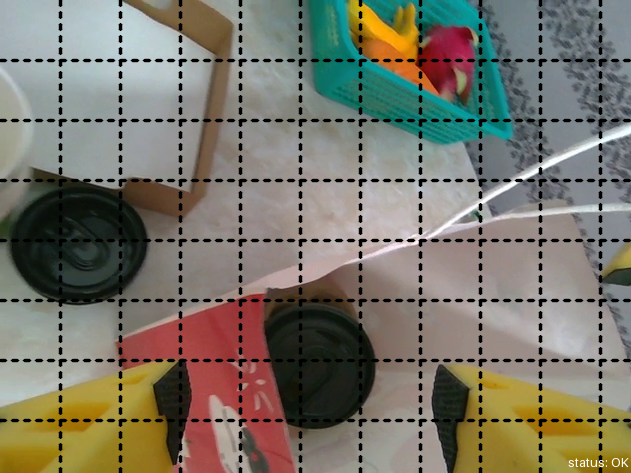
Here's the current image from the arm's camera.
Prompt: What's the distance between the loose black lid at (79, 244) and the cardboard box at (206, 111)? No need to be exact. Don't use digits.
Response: nineteen centimetres

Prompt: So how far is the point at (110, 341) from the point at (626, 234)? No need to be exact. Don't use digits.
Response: seventy-six centimetres

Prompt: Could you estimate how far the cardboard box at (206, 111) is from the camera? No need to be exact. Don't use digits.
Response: forty-one centimetres

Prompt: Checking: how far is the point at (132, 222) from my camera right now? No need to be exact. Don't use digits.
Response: thirty-one centimetres

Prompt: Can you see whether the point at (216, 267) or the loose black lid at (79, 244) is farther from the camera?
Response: the point at (216, 267)

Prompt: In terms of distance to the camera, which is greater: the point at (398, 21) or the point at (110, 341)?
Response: the point at (398, 21)

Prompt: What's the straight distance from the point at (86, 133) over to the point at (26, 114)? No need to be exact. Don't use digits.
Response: seventeen centimetres

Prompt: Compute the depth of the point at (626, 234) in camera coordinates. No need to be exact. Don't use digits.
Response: sixty-three centimetres

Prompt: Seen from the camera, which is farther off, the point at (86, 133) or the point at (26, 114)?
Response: the point at (86, 133)

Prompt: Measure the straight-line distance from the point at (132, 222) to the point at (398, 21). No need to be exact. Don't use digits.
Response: fifty-five centimetres

